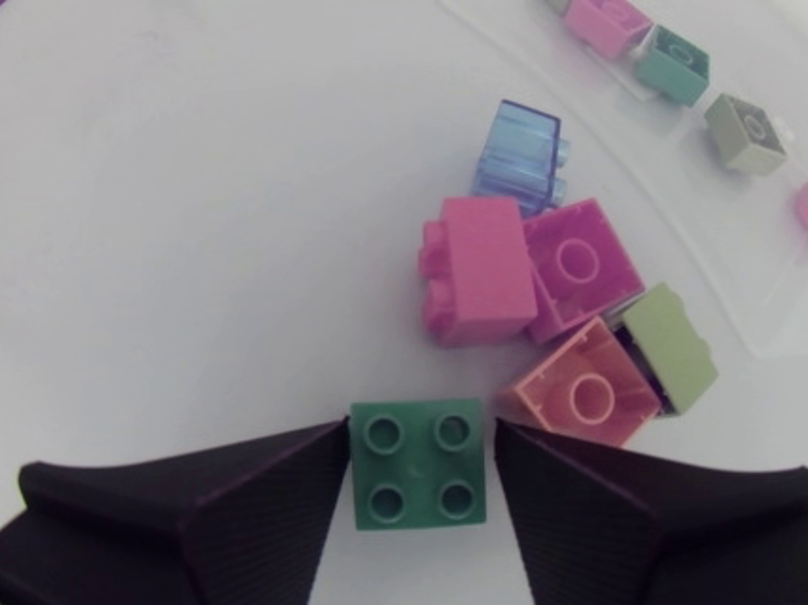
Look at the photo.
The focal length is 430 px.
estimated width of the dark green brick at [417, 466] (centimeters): 3
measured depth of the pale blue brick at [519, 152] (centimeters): 11
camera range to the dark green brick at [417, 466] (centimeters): 10
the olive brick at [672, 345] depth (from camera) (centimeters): 10
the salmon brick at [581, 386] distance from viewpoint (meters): 0.11
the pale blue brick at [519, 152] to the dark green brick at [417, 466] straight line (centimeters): 9
